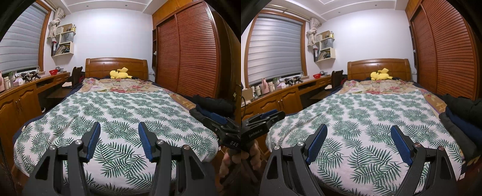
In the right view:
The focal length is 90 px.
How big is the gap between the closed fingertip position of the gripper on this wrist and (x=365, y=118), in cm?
48.7

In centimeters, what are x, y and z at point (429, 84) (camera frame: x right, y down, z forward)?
(107.5, -23.0, 110.5)

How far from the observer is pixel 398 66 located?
1.853m

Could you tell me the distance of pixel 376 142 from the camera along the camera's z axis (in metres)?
0.379

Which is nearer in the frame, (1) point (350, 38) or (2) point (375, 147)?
(2) point (375, 147)

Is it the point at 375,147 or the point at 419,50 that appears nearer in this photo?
the point at 375,147

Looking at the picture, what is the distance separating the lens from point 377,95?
1088 mm

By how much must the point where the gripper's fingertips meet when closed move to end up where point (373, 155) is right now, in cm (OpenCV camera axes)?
(5.3, 17.1, 17.5)

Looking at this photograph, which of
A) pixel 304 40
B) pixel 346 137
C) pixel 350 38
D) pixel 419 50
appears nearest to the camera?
pixel 346 137

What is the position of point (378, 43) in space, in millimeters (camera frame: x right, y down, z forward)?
(468, -1348, 1871)

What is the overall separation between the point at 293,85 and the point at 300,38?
1342 mm

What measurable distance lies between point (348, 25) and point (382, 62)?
1.386 m

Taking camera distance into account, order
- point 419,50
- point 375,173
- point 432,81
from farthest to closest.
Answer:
point 419,50, point 432,81, point 375,173

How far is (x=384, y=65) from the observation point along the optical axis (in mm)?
1922

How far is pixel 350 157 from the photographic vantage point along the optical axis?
0.303m

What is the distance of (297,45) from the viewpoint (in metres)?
1.491

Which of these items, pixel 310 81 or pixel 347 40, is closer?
pixel 310 81

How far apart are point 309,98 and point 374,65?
1538 mm

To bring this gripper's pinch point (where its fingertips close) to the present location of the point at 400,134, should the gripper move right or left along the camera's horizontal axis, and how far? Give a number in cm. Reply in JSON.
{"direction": "right", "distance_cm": 4.7}

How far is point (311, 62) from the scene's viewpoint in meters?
2.026

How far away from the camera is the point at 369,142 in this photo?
384mm

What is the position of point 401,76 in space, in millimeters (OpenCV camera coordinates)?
(942, -522, 1862)

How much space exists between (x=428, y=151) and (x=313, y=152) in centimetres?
11.2

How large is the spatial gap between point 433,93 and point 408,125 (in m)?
0.724

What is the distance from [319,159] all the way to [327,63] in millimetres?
2479

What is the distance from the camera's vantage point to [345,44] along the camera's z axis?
2043mm

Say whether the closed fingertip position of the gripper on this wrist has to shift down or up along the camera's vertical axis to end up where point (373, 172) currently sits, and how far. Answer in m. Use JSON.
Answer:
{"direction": "down", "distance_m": 0.195}
